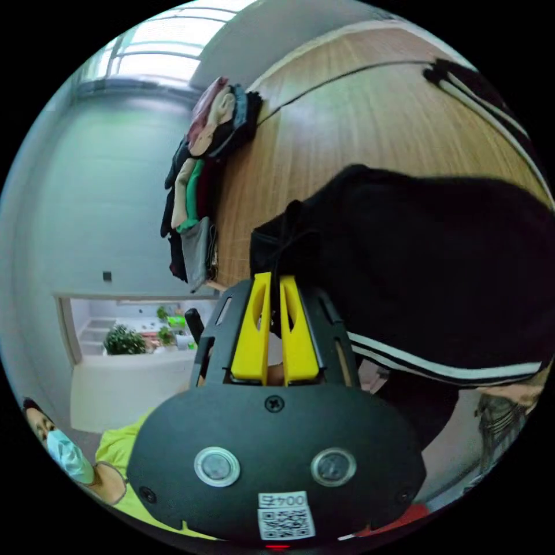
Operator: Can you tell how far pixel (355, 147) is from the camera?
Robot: Maybe 296 millimetres.
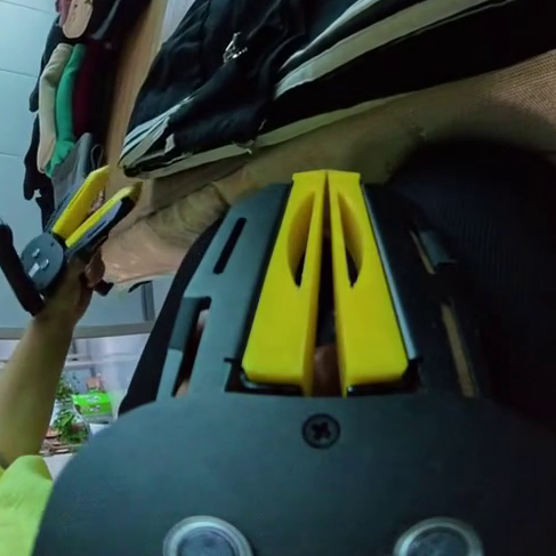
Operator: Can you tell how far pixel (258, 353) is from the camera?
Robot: Maybe 70 millimetres.
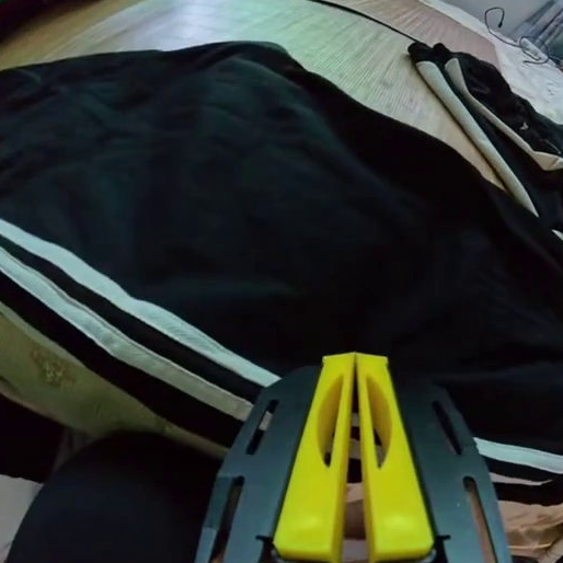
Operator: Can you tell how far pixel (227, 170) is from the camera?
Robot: Maybe 257 millimetres.
